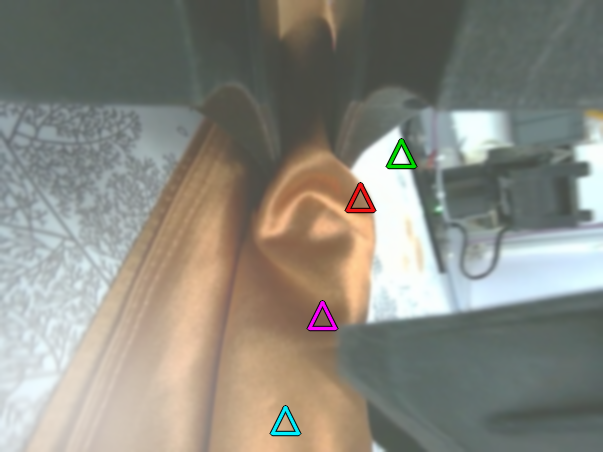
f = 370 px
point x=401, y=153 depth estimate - 354 mm.
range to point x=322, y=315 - 113 mm.
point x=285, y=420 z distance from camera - 104 mm.
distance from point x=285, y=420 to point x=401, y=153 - 295 mm.
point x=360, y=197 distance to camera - 122 mm.
